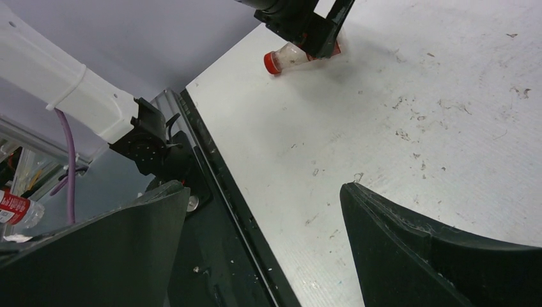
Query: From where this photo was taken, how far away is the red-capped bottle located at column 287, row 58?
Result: 19.4 inches
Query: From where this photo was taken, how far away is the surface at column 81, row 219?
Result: 23.4 inches
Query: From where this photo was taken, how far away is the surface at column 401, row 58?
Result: 16.5 inches
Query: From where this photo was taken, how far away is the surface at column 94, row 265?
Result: 2.7 inches
